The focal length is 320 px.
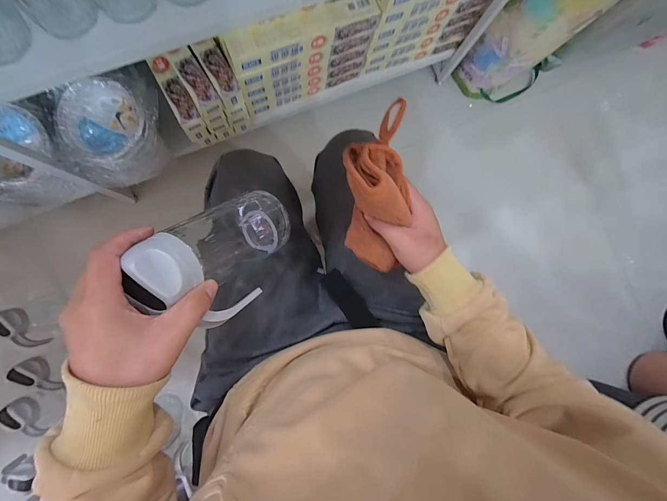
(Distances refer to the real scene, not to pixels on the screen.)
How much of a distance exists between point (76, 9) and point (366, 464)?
654 millimetres

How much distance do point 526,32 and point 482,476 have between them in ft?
3.033

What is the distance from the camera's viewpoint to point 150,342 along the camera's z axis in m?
0.237

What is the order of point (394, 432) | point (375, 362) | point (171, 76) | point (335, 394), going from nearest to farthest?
point (394, 432), point (335, 394), point (375, 362), point (171, 76)

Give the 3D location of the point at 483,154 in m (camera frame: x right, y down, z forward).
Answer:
(0.504, -0.322, 1.065)

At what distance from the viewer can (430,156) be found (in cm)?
105.8

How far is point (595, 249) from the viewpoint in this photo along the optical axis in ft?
3.404

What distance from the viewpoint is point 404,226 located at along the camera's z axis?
344mm

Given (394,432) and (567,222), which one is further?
(567,222)

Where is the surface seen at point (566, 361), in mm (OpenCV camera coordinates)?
(764, 364, 1044)

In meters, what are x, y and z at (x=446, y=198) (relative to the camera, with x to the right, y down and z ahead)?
(0.394, -0.181, 1.109)

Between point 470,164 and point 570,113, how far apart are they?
33.4 centimetres

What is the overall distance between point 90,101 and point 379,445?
736 millimetres

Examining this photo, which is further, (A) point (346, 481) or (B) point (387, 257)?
(B) point (387, 257)

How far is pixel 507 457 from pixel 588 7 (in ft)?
2.926

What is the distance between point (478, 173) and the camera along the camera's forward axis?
108.7 centimetres

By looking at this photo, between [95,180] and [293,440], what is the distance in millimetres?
687

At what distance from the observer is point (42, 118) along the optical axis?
58.2 centimetres

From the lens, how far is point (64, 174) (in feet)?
2.021

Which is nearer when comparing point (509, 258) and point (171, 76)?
point (171, 76)

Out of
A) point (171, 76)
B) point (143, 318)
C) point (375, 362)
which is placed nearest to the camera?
point (143, 318)

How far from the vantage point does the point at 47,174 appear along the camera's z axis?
601 mm

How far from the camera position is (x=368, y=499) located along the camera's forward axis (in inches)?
9.11
